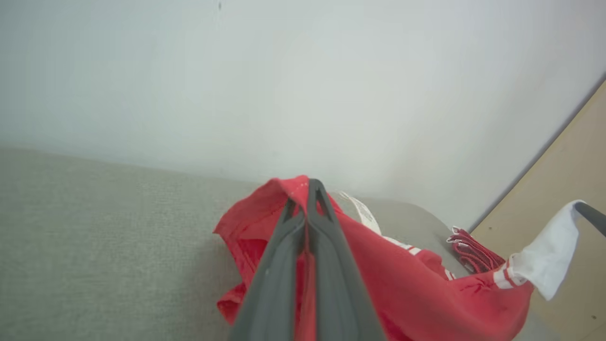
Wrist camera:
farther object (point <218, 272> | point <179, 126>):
point <179, 126>
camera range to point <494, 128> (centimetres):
82.3
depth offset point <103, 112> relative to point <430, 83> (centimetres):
-21.9
